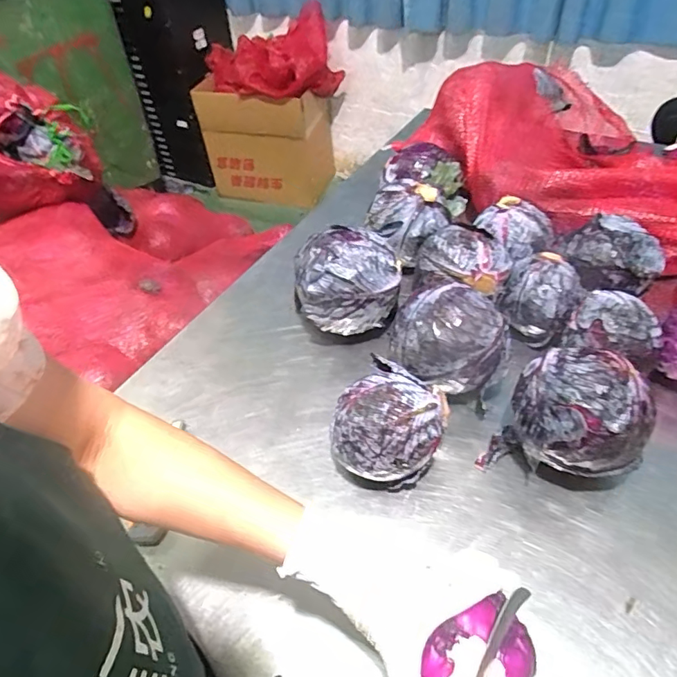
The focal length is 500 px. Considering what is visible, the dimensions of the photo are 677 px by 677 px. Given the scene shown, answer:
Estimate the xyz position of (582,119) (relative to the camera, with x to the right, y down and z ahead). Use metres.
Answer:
(0.551, -0.495, 1.132)

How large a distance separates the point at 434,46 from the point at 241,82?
0.788 metres

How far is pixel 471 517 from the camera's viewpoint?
1.783 feet

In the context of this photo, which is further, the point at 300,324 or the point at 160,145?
the point at 160,145

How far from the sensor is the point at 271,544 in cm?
35.8

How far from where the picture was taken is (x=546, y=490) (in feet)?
1.841

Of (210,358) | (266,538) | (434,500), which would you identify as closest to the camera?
(266,538)

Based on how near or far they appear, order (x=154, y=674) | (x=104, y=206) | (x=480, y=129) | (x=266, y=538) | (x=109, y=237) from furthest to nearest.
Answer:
(x=104, y=206), (x=109, y=237), (x=480, y=129), (x=266, y=538), (x=154, y=674)

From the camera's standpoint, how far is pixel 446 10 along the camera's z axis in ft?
6.067

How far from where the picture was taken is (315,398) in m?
0.670

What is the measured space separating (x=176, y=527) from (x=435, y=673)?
21.0cm

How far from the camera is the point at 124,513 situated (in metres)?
0.363

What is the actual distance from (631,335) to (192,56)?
222.3cm

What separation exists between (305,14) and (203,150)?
75.0 centimetres

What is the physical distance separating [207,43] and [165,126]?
0.411 meters

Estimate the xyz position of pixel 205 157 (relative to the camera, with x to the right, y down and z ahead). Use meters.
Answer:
(-0.635, -0.866, 2.400)

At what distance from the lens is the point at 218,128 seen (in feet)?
7.543

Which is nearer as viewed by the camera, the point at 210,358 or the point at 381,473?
the point at 381,473

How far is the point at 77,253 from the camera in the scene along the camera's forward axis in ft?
3.239

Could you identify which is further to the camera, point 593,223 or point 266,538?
point 593,223

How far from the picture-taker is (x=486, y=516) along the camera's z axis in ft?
1.784

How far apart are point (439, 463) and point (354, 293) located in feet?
0.775

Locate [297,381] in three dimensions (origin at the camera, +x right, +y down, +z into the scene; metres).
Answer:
(-0.057, 0.060, 0.692)
